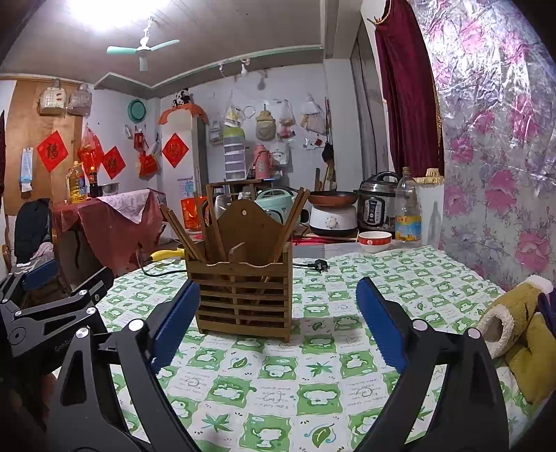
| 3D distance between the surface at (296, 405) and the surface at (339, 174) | 91.0 inches |
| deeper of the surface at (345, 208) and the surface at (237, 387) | The surface at (345, 208) |
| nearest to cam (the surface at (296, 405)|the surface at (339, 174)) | The surface at (296, 405) |
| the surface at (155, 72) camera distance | 72.1 inches |
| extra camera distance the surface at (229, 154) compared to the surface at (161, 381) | 80.3 inches |
